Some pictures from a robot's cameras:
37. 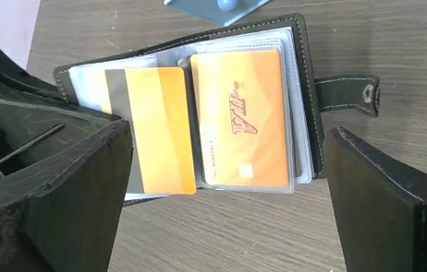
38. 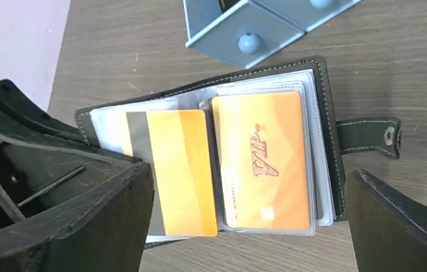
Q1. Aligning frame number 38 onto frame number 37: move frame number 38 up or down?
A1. up

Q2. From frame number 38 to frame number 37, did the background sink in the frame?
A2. no

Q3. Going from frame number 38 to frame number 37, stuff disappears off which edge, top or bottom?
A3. top

